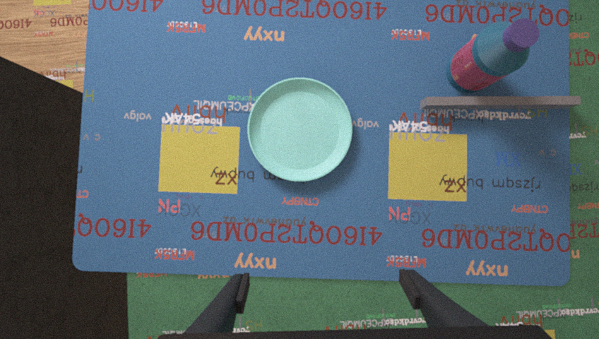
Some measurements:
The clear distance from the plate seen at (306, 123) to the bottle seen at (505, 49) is 14 cm.
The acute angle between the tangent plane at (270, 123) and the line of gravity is 90 degrees.
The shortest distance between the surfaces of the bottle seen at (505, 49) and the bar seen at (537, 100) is 1 cm.
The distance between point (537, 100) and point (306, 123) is 30 cm.
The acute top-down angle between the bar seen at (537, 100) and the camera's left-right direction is 0 degrees.
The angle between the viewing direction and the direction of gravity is 3 degrees.
